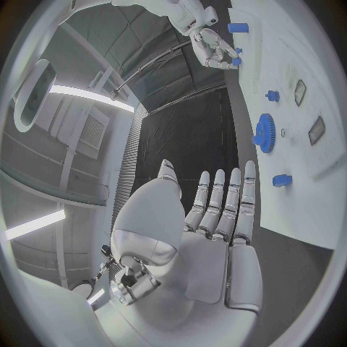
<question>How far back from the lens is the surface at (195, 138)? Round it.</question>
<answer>Depth: 94 cm.</answer>
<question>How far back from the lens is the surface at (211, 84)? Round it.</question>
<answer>Depth: 101 cm.</answer>
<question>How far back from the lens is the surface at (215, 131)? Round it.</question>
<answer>Depth: 82 cm.</answer>
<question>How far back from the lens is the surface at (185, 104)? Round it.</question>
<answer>Depth: 111 cm.</answer>
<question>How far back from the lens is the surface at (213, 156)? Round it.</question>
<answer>Depth: 80 cm.</answer>
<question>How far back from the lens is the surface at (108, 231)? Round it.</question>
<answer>Depth: 171 cm.</answer>
